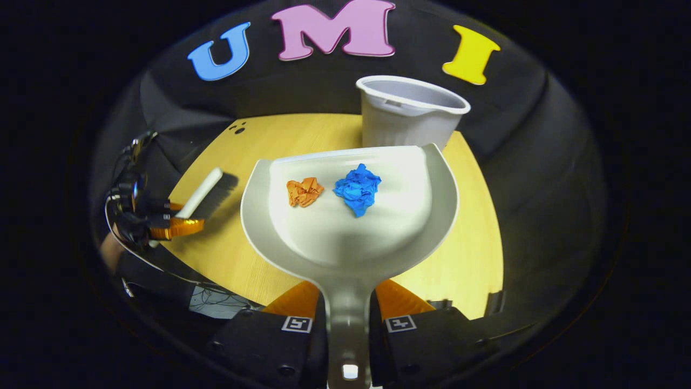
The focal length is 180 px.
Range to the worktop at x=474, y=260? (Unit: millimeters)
Roughly 233 mm.
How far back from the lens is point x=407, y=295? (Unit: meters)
It's 0.091 m away.
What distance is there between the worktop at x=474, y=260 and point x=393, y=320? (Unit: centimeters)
Roughly 27.7 cm in a straight line.
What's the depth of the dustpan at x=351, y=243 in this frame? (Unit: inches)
5.9 in, roughly.
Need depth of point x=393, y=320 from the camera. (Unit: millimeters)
Roughly 63 mm.
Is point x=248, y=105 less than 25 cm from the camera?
No
